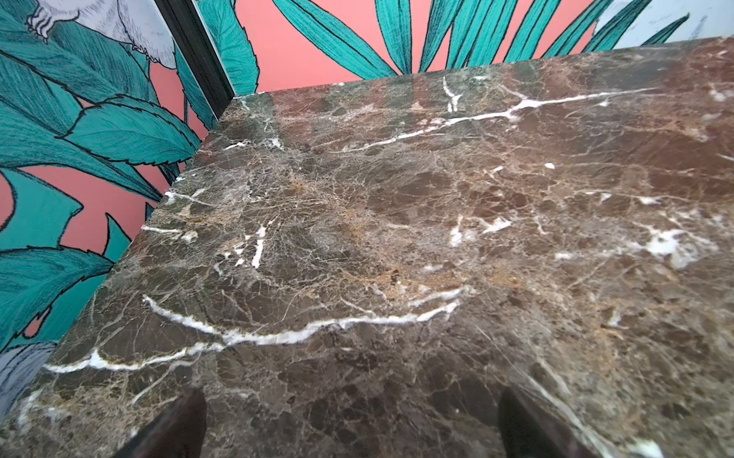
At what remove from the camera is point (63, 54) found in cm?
25.3

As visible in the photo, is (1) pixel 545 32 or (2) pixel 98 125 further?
(1) pixel 545 32

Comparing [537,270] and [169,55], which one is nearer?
[537,270]

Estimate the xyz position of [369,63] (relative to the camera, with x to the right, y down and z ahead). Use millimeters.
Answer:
(2, -203, 400)

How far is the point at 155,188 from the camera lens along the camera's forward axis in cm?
34.3

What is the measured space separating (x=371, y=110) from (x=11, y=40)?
30.5 cm

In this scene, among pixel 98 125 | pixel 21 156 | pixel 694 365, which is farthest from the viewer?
pixel 98 125

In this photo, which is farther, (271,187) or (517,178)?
(271,187)

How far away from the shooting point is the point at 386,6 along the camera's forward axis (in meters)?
0.358

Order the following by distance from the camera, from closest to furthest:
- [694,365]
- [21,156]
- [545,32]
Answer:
[694,365] → [21,156] → [545,32]

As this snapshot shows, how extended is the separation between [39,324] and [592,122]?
0.485 m

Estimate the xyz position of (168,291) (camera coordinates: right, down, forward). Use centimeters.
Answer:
(-15.2, 4.5, 22.2)

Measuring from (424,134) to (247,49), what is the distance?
28.0 centimetres

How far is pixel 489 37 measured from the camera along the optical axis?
0.371 m

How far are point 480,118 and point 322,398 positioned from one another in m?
0.263

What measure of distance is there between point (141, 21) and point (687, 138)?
1.737ft

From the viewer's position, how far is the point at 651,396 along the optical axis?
0.476ft

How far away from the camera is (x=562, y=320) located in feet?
0.561

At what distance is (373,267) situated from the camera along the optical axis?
20.9 cm

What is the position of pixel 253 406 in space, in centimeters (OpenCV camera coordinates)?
(-6.3, 9.2, 16.3)

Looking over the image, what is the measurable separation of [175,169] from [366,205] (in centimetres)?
28.2

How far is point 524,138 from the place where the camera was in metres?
0.270

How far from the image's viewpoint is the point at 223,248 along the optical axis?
241 millimetres
